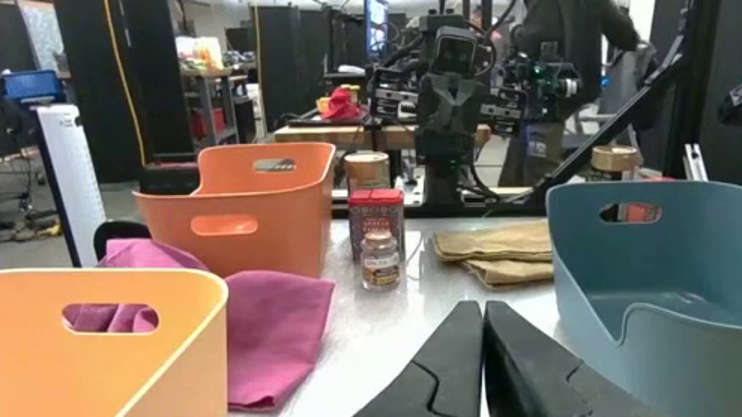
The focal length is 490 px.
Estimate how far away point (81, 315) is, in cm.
33.4
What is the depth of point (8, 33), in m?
3.523
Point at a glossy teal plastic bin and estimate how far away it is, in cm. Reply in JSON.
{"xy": [739, 305], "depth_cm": 43.5}
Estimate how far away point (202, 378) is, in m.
0.234
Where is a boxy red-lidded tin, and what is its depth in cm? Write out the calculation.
Location: (374, 204)
Edge pixels: (350, 225), (403, 223)
Size in the image = sqrt((403 - 350)^2 + (225 - 223)^2) = 53 px
True size ≈ 5.7 cm
Distance from the camera = focal length * true size / size in the image = 490 * 5.7 / 53 = 52.7 cm
